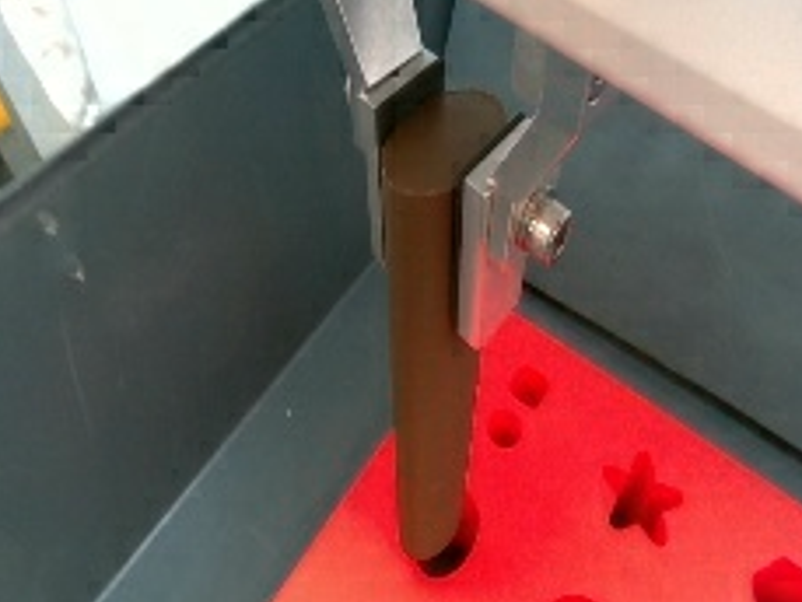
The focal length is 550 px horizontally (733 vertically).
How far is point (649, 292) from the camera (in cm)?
35.1
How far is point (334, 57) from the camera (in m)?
0.338
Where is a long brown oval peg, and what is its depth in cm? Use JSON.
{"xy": [432, 152], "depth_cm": 11.6}
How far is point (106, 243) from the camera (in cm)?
26.5
